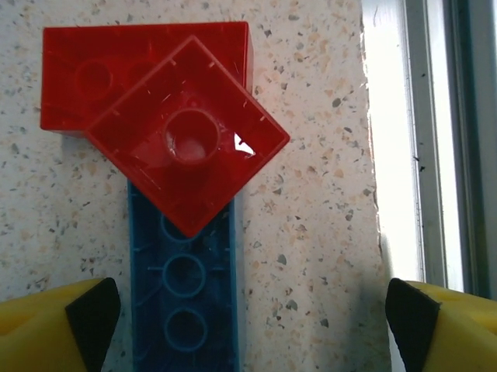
Is the gap between the fingertips and the red square brick near (187, 140) smaller than 3 centimetres? Yes or no?
no
Shift needed to aim at the red block near (78, 77), excluding any forward motion? I need it in cm. Just the number. Count left and up as positive.
(5.5, 6.0)
How far is the blue strip near (187, 310) displaced sideways from the gripper fingers? I need it in cm. Just the number. Count left as positive.
1.9
